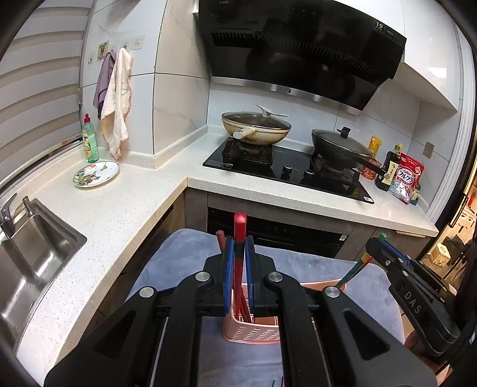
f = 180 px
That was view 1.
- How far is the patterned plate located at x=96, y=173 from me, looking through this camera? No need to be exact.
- approximately 543 mm
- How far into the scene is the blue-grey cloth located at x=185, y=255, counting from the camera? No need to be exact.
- approximately 419 mm
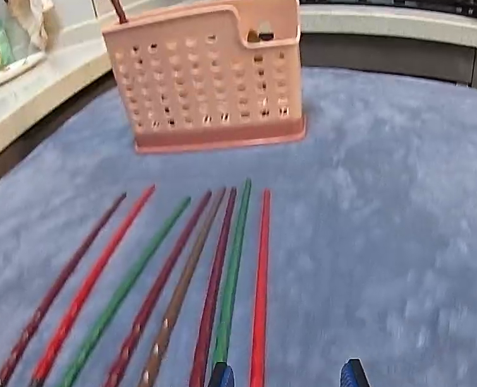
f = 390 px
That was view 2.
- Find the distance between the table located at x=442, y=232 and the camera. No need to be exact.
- approximately 260 mm
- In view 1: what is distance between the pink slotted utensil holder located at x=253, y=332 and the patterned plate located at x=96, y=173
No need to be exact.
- approximately 711 mm
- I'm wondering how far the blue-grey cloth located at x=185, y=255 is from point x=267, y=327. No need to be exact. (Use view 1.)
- approximately 288 mm
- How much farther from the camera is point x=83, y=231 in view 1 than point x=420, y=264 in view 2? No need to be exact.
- 94 mm
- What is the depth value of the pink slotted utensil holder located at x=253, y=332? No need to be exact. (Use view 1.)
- approximately 213 mm
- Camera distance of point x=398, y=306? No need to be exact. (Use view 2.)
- approximately 217 mm
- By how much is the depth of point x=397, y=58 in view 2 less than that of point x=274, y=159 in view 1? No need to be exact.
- 179 mm
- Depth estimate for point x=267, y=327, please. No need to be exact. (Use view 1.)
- approximately 186 mm
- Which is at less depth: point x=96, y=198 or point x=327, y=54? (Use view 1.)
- point x=96, y=198
